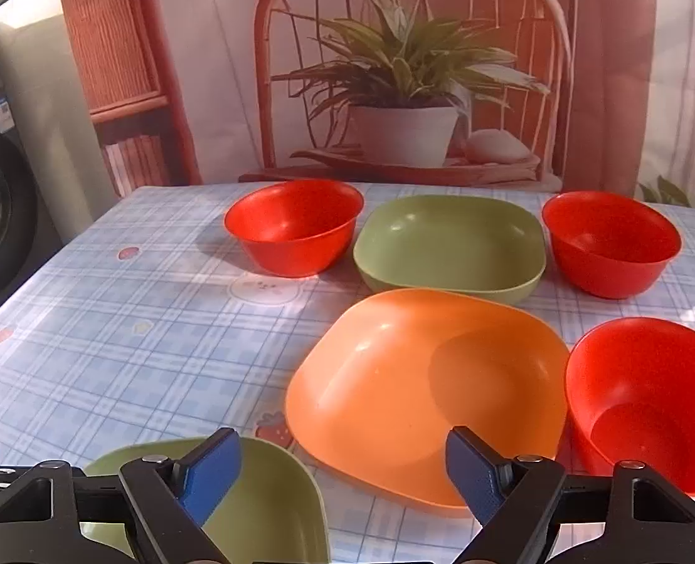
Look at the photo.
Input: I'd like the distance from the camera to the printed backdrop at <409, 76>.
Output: 0.559 m
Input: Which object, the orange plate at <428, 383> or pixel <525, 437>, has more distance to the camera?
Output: the orange plate at <428, 383>
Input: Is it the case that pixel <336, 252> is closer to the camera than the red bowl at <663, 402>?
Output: nope
